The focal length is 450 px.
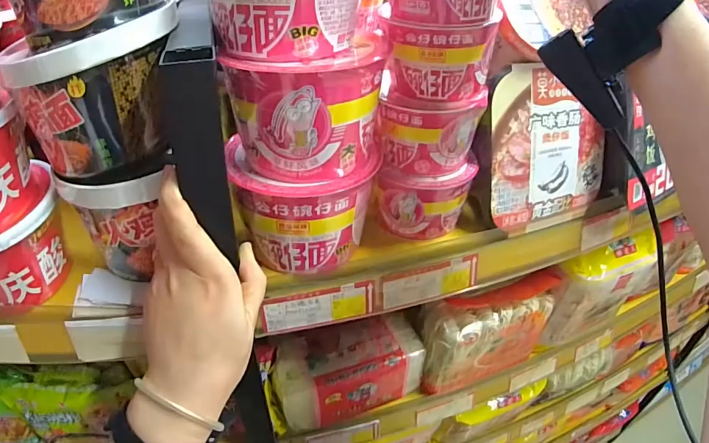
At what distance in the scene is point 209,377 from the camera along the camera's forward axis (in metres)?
0.263

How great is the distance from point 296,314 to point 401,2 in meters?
0.252

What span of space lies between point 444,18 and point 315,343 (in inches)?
15.21

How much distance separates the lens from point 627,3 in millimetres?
189

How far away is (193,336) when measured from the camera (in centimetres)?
26.0

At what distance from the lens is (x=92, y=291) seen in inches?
12.60

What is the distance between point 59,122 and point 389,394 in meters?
0.466

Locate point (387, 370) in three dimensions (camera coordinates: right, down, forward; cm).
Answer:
(3.8, 17.6, 50.9)

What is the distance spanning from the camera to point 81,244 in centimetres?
35.2

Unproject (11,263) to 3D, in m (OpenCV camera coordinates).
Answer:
(-0.251, 0.042, 0.264)

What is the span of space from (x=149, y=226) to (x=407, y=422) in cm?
43.4

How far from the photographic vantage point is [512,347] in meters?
0.558

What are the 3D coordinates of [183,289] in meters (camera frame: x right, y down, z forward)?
(-0.104, 0.045, 0.263)

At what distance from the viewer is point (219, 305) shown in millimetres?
265

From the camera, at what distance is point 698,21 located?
0.173 m

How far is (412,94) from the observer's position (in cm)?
33.3

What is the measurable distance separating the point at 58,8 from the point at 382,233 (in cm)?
30.8
